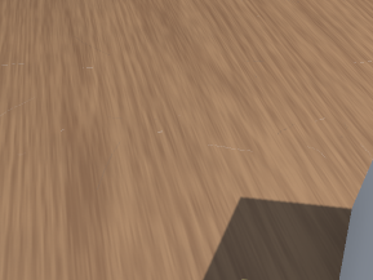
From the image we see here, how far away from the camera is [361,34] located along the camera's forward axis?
20.86 inches

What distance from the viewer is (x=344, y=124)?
38.1 cm

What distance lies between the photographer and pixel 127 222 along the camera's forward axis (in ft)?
0.887

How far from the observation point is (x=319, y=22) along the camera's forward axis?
54.4 cm

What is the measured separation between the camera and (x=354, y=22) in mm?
554

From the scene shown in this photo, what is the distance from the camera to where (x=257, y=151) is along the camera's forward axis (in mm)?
340

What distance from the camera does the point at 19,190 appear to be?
0.926ft

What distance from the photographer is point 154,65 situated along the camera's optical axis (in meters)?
0.427

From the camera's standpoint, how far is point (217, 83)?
41.3 centimetres

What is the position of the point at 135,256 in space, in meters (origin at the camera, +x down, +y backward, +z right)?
(0.058, -0.251, -0.026)
